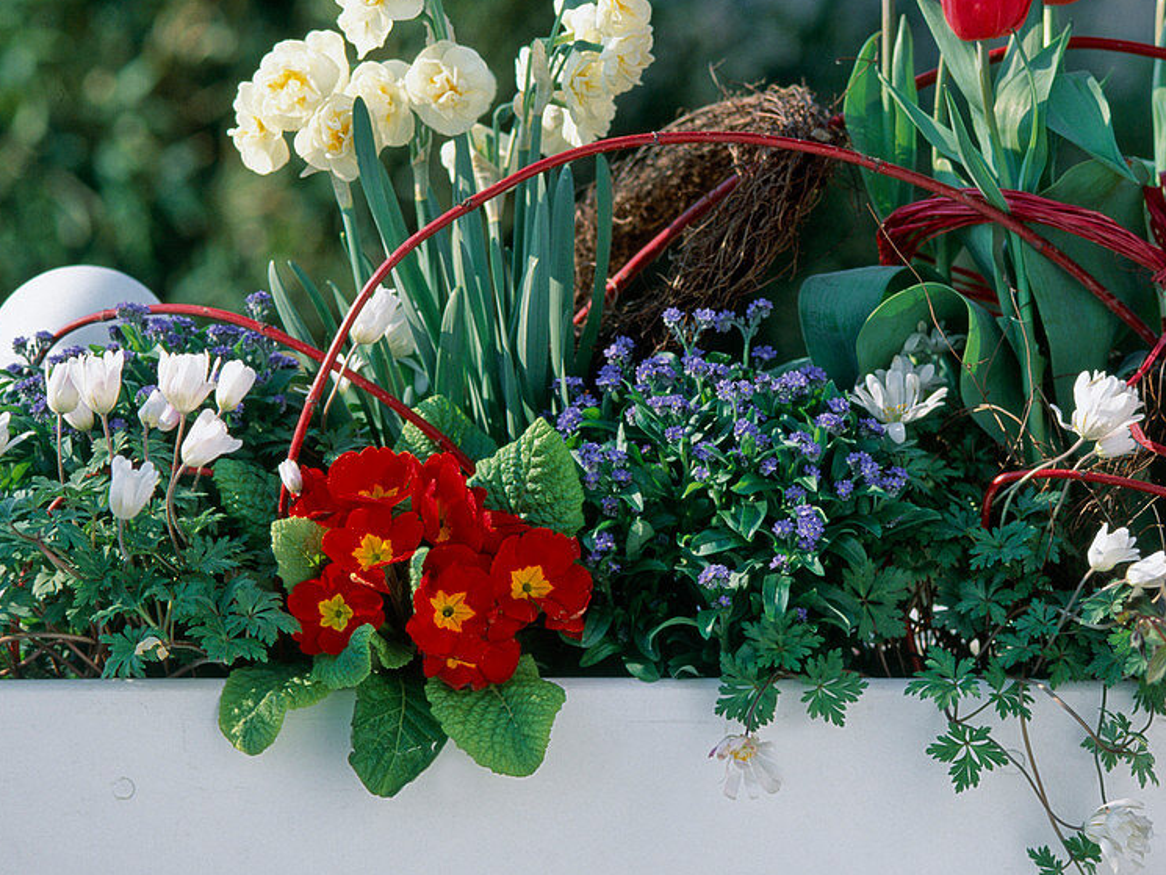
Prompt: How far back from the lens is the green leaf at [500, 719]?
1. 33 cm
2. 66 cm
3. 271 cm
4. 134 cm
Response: 2

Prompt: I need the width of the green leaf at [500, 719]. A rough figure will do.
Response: 4 cm

